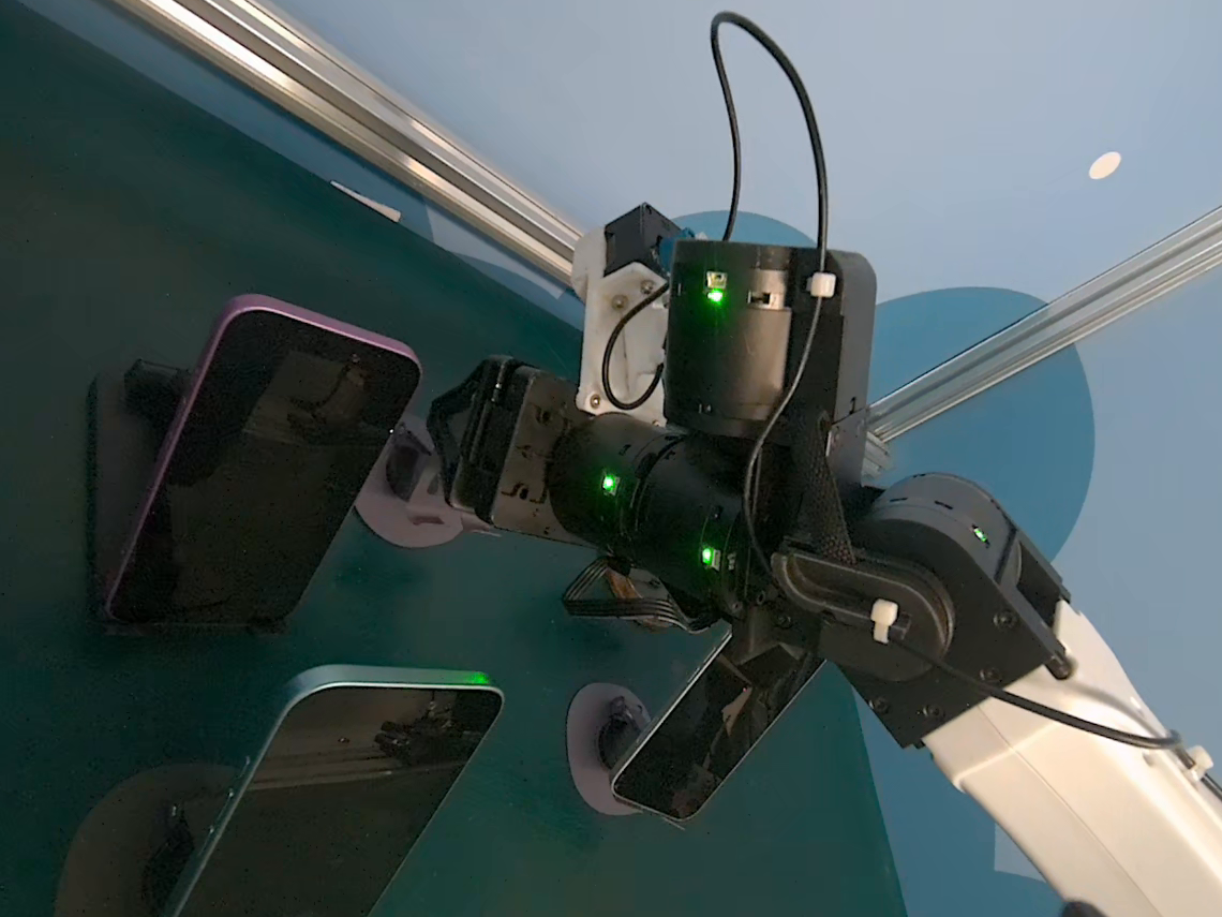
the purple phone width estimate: 7.0 cm
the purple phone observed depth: 25.4 cm
